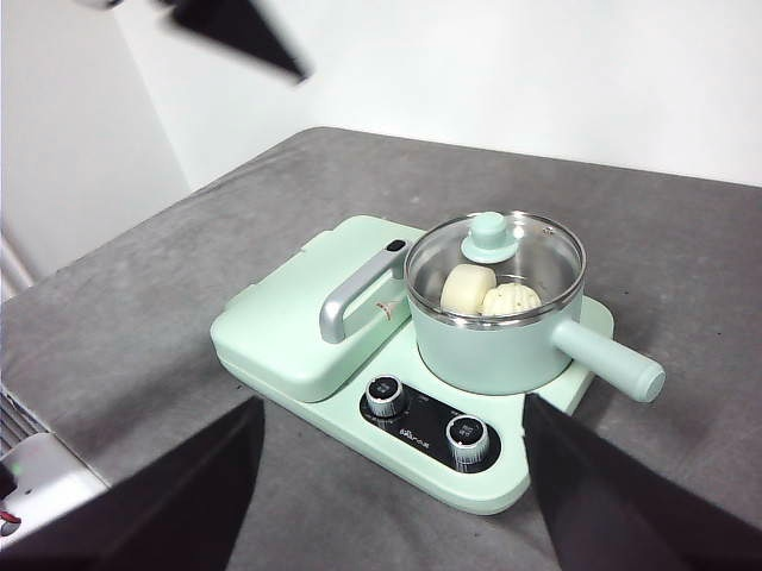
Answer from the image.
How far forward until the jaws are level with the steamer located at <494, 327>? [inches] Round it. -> 11 inches
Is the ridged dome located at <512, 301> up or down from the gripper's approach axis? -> Down
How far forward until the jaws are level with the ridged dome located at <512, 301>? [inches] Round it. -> 13 inches
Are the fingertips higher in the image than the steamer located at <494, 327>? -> No
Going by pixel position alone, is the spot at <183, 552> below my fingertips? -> Yes
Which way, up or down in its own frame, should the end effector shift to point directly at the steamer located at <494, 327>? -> Down
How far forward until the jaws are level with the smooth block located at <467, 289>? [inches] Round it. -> 14 inches
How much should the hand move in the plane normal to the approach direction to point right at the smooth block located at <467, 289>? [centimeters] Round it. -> 7 centimeters to the right, 11 centimeters down
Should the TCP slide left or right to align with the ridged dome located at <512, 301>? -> Right
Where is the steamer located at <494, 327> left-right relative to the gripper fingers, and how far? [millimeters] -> 82 millimeters to the right
